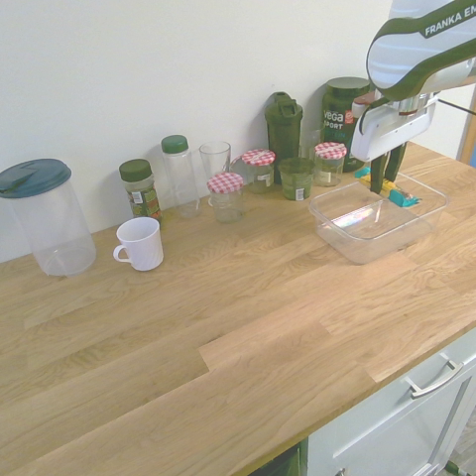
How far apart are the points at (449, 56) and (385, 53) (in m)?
0.084
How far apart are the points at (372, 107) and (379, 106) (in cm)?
1.9
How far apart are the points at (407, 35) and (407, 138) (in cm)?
26.7
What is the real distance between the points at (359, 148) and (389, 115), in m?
0.068
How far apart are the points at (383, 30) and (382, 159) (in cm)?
24.6
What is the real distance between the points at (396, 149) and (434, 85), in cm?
22.5
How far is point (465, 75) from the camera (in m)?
0.507
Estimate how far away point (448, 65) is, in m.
0.438
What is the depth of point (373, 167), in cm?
72.2
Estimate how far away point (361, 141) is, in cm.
63.3
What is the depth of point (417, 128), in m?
0.708
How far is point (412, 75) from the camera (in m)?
0.468
